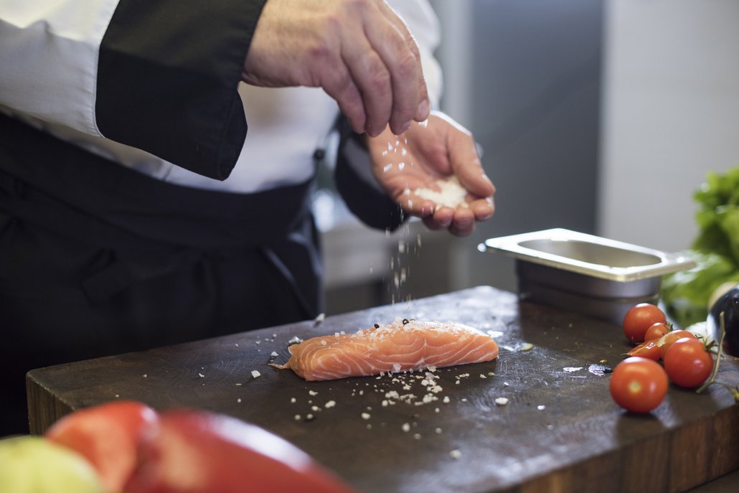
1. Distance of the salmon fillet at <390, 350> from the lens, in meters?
0.803
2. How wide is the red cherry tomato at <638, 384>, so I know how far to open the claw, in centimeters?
3.4
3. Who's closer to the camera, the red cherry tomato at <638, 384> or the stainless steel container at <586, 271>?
red cherry tomato
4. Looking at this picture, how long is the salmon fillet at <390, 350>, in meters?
0.149
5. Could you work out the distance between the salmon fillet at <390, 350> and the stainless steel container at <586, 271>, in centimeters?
17.7
